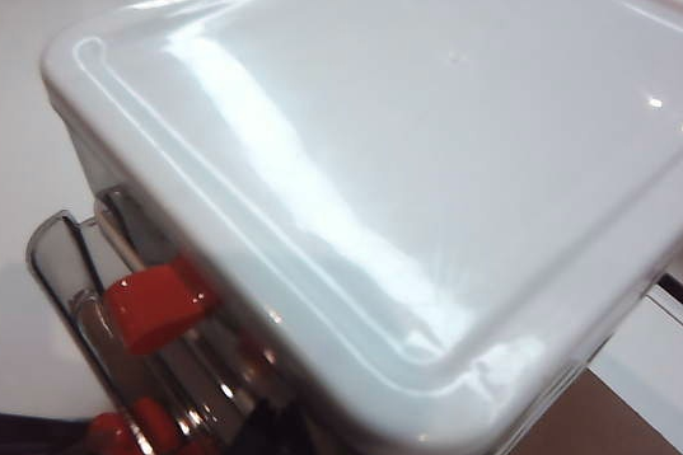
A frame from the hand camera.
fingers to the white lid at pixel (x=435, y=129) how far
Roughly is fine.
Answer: 7cm
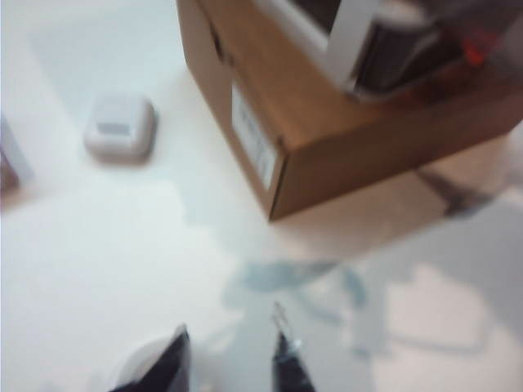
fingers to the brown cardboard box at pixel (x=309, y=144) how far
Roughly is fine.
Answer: 12cm
